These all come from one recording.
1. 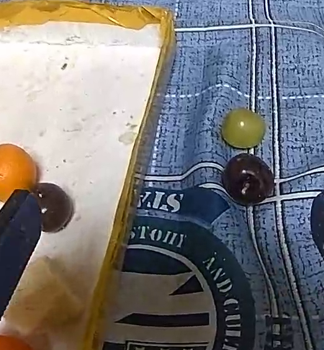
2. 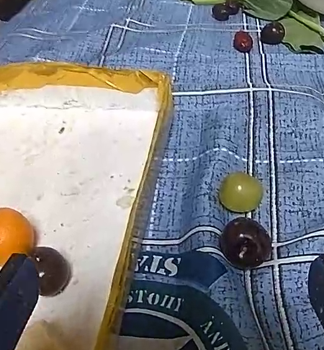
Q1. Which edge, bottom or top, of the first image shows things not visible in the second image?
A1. bottom

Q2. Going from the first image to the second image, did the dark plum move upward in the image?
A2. no

